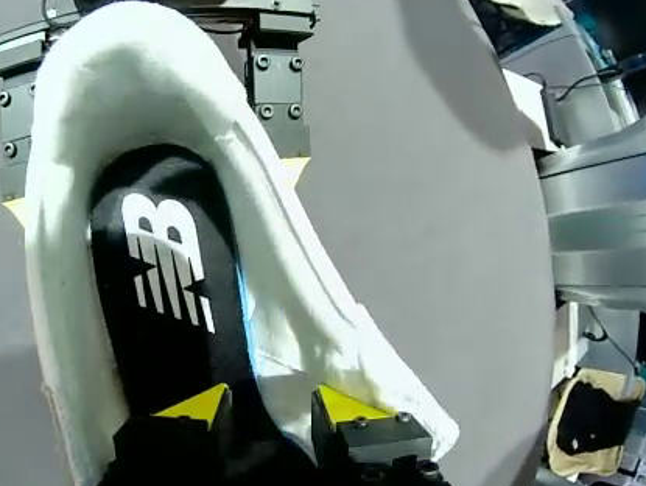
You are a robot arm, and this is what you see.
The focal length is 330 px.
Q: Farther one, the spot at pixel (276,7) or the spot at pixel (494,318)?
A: the spot at pixel (494,318)
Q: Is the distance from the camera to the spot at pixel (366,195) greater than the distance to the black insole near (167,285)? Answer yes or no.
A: yes
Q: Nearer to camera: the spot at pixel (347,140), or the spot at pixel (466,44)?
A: the spot at pixel (347,140)
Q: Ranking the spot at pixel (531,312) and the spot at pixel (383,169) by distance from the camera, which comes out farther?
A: the spot at pixel (531,312)
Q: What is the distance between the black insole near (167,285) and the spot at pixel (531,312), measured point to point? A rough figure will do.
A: ~30 cm
